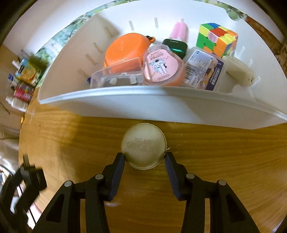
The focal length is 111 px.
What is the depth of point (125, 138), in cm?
12.7
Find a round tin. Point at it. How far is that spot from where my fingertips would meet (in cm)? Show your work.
Where the fingertips would meet: pixel (146, 157), depth ≈ 12.9 cm
Round tin: pixel (143, 145), depth ≈ 12.0 cm
Forward = object depth - fingertip depth = 12.0 - 12.9 = -0.9 cm
Right of the fingertips ≈ -0.2 cm
Down from the fingertips ≈ -1.5 cm
Distance = sqrt(forward^2 + right^2 + down^2) = sqrt((-0.9)^2 + (-0.2)^2 + (-1.5)^2) = 1.8 cm
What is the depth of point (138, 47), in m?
0.118
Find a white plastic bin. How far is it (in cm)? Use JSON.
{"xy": [143, 90], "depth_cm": 5.7}
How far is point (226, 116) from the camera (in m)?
0.077
